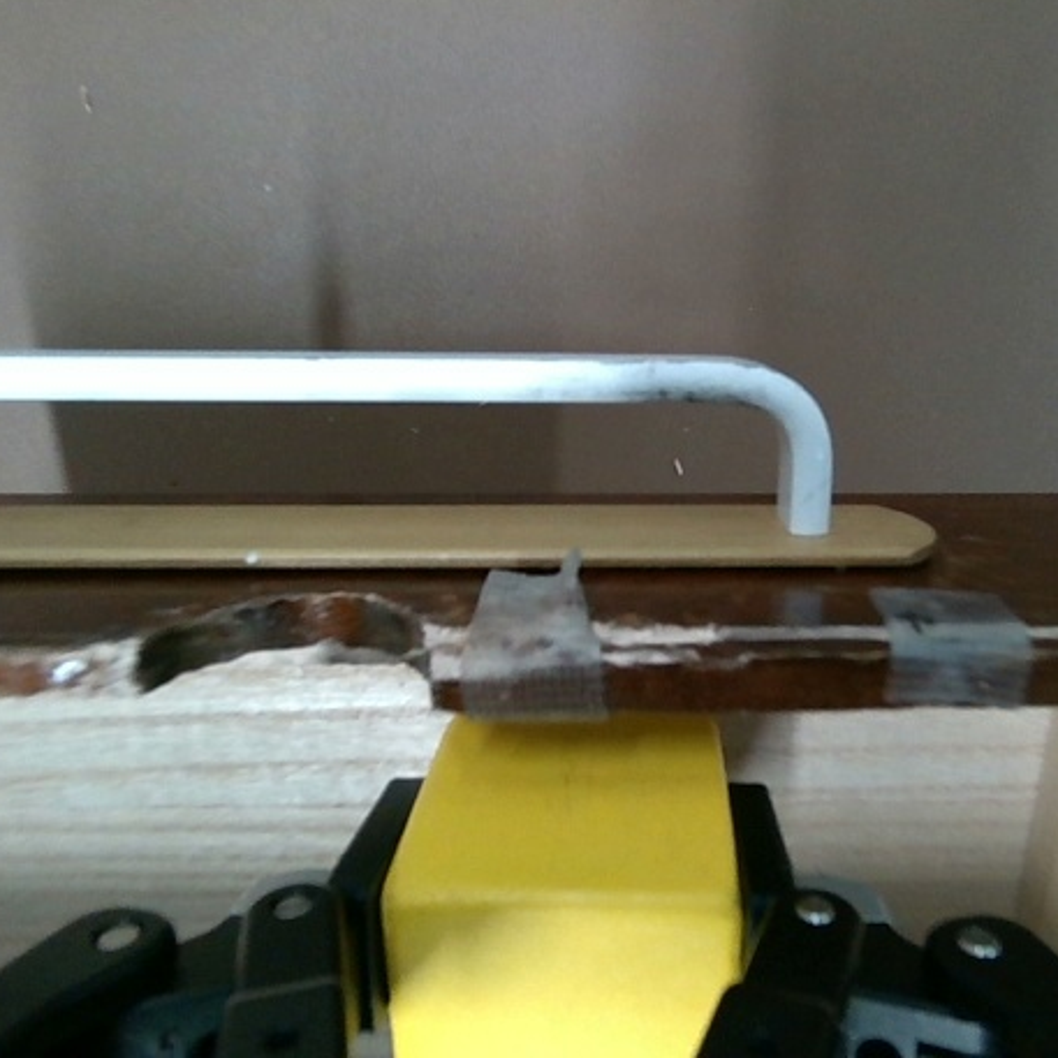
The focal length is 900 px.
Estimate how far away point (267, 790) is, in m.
0.210
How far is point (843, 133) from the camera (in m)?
0.280
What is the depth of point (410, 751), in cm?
20.6
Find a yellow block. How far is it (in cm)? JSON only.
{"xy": [561, 890], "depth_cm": 11.2}
